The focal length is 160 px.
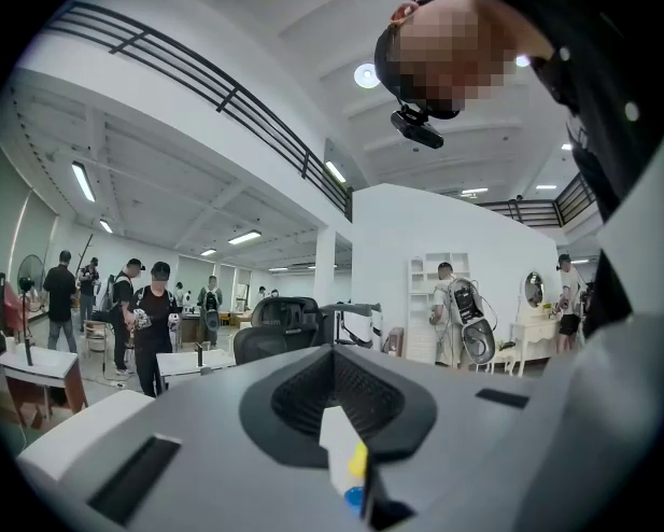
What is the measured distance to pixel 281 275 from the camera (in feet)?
18.443

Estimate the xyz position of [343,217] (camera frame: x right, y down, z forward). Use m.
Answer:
(0.230, -0.944, 3.034)

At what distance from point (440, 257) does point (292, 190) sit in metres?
2.375

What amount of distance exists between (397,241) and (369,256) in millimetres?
596

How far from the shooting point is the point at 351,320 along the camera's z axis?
5.726 ft

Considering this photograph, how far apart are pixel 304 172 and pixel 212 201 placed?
1582 mm

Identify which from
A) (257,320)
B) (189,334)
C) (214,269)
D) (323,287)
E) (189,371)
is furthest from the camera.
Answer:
(214,269)

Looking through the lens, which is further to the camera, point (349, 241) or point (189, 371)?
point (349, 241)

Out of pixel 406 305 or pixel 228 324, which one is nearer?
pixel 406 305

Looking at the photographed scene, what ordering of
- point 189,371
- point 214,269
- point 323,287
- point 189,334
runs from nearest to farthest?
point 189,371
point 323,287
point 189,334
point 214,269

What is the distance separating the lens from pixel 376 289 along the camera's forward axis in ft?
9.375

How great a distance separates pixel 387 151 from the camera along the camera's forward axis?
4643mm

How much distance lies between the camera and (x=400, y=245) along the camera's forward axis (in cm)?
278.8

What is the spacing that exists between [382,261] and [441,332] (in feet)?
5.083

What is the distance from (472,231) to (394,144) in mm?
3966

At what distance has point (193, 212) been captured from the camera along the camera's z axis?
8.064 ft

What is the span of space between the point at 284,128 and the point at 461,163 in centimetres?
616.7

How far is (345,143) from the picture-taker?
3.658 metres

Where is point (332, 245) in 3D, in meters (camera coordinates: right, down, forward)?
(0.000, -0.352, 2.690)

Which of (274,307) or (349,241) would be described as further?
(349,241)

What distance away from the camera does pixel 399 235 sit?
9.317ft

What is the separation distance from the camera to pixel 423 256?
7.773 ft

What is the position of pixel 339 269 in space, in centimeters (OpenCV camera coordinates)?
(26.2, 13.3, 560.0)
